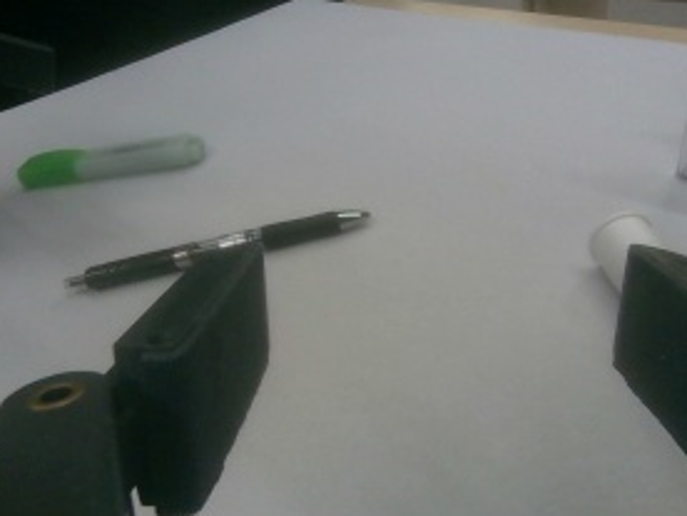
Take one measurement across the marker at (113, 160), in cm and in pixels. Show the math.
Real size ≈ 12.4 cm
Edges: (17, 173), (205, 148)
Apparent size = sqrt((205 - 17)^2 + (173 - 148)^2) = 190 px
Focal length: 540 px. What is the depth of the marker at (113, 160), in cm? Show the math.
Distance from the camera = focal length * real size / apparent size = 540 * 12.4 / 190 = 35.2 cm
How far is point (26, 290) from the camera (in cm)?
26.9
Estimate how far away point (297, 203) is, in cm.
30.2
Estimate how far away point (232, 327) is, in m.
0.083
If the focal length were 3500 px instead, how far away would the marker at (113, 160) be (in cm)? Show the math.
Distance from the camera = focal length * real size / apparent size = 3500 * 12.4 / 190 = 228.4 cm
